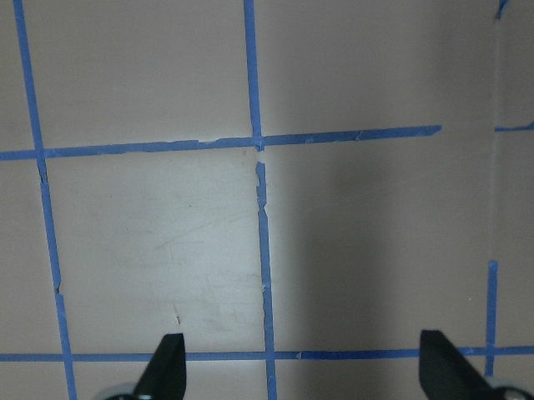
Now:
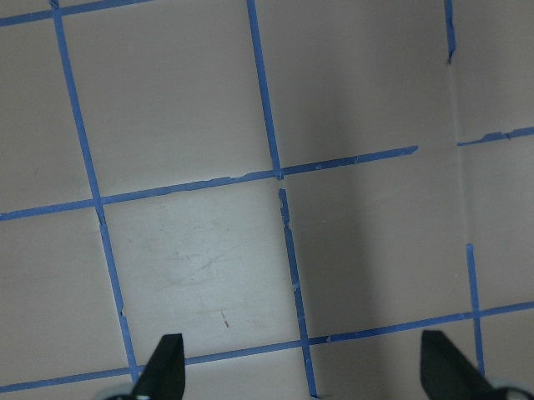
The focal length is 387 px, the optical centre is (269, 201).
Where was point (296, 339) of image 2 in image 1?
[260, 350]
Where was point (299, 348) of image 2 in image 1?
[263, 361]
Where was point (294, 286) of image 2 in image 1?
[264, 285]
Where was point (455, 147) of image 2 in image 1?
[492, 133]
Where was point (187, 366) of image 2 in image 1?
[128, 362]
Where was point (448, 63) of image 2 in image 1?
[496, 18]
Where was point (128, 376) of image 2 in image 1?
[61, 363]
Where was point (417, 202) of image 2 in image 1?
[432, 198]
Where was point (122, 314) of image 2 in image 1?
[58, 291]
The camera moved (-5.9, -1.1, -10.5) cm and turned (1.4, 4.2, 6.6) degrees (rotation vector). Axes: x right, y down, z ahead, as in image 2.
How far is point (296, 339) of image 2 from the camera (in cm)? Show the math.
Same point in image 1: (260, 350)
Lens distortion: small
With the camera's turn undone = (260, 350) rotated by (-1.4, -4.2, -6.6) degrees = (249, 363)
Disparity in x = 249 - 296 = -47 px
Pixels from centre = 249 - 269 = -20 px
Depth = (focal length * move right - pixels from centre * move ahead) / disparity = (387 * (-5.9) - (-20) * (-10.5)) / (-47) = (-2283.3 - 210) / (-47) = -2493.3 / (-47) = 53.0 cm
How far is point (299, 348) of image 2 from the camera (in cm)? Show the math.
Same point in image 1: (263, 361)
Lens distortion: small
With the camera's turn undone = (263, 361) rotated by (-1.4, -4.2, -6.6) degrees = (254, 374)
Disparity in x = 254 - 299 = -45 px
Pixels from centre = 254 - 269 = -15 px
Depth = (focal length * move right - pixels from centre * move ahead) / disparity = (387 * (-5.9) - (-15) * (-10.5)) / (-45) = (-2283.3 - 157.5) / (-45) = -2440.8 / (-45) = 54.2 cm
